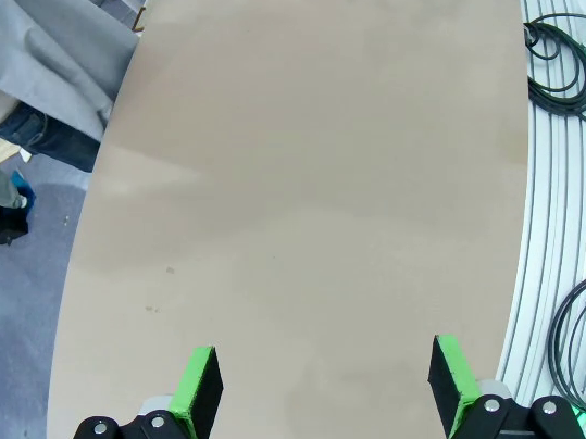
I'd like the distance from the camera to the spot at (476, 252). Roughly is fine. The camera is 39 cm from the spot at (476, 252).
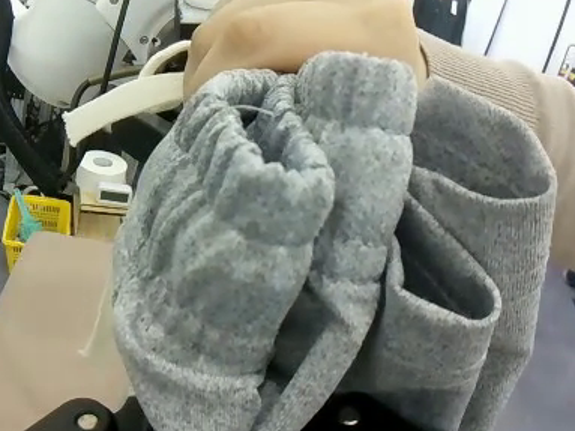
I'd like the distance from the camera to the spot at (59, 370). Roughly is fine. The camera is 62 cm from the spot at (59, 370).
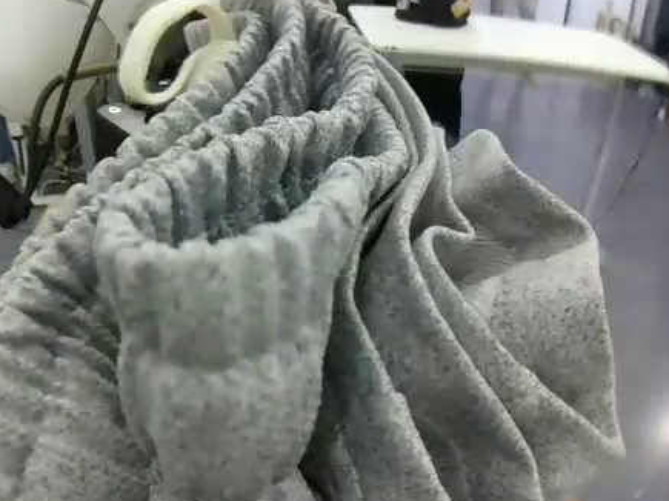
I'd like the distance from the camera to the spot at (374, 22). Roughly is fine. The camera is 177 cm from the spot at (374, 22).
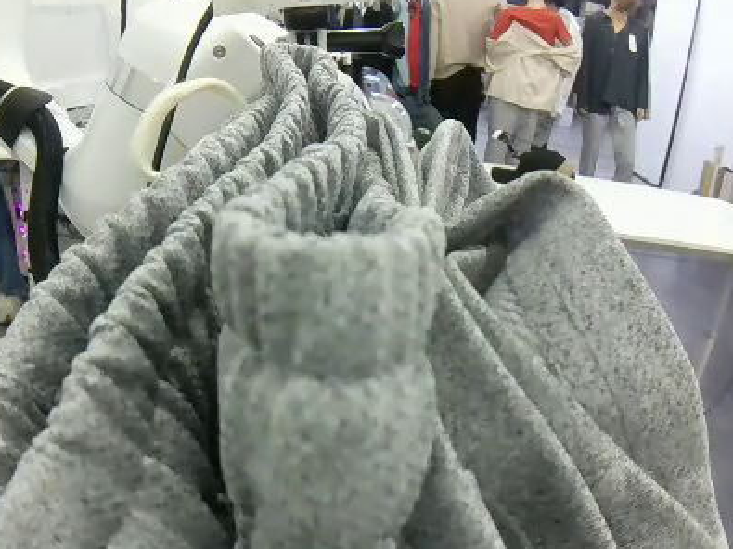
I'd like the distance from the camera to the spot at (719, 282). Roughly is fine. The camera is 382 cm from the spot at (719, 282).
